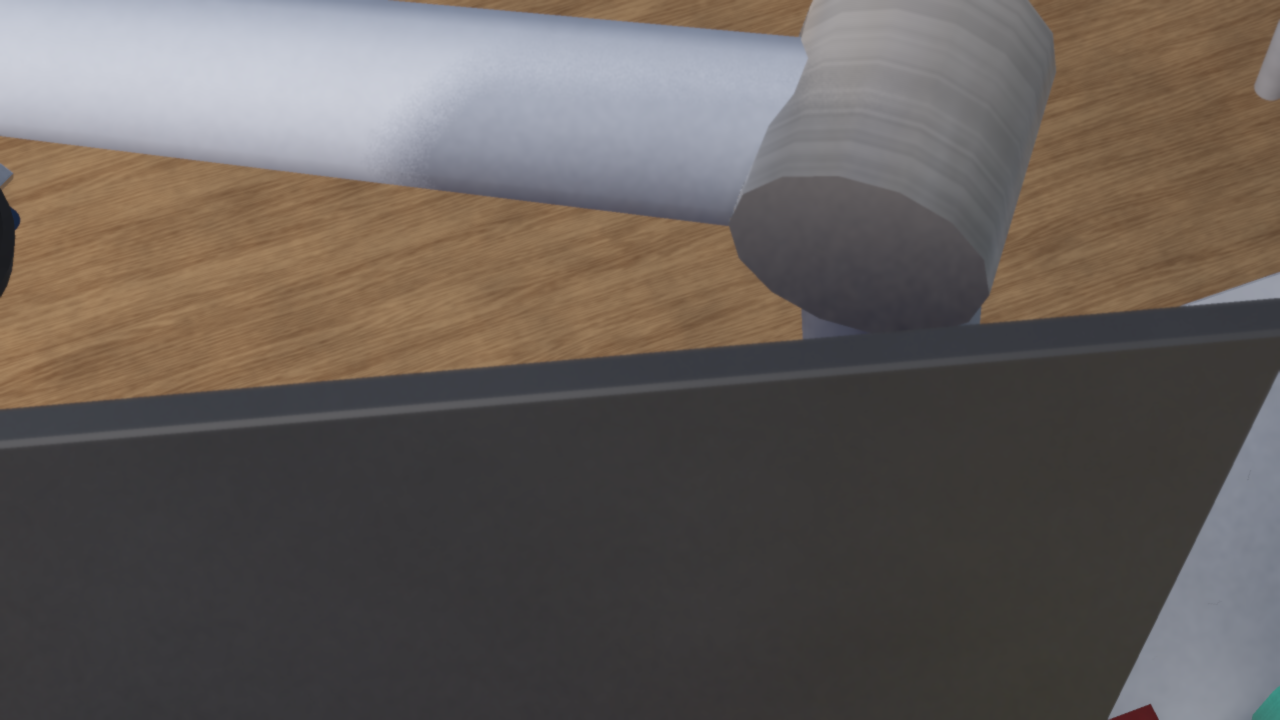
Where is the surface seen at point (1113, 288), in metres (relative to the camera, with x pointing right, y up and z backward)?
(0.420, 0.063, -1.894)

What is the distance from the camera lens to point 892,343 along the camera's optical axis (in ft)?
1.257

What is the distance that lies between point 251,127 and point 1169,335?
290mm

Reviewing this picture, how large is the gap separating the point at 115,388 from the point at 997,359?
1566 millimetres

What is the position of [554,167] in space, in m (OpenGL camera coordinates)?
(-0.022, 0.050, -0.553)

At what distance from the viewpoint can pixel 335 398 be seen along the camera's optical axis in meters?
0.379

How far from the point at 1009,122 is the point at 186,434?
23.3cm

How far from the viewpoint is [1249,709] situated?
34.56 inches

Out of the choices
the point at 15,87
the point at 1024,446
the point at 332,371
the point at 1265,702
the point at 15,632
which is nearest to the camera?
the point at 1024,446

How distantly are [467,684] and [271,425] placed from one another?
13.3 cm

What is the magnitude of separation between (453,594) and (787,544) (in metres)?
0.071

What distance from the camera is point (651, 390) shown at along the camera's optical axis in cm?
38.0

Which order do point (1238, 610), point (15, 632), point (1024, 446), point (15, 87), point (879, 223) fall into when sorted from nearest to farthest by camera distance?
point (1024, 446), point (15, 632), point (879, 223), point (15, 87), point (1238, 610)

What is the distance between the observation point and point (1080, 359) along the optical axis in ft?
1.262

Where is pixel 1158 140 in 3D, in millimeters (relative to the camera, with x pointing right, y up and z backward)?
(479, 203, -1973)

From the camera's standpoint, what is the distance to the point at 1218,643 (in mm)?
893

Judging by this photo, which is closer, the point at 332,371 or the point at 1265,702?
the point at 1265,702

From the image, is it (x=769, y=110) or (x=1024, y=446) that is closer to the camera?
(x=1024, y=446)

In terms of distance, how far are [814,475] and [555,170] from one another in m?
0.166

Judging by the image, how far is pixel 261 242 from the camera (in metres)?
1.932

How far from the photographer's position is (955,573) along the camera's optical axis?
1.518 feet

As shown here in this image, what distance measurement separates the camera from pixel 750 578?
455 mm
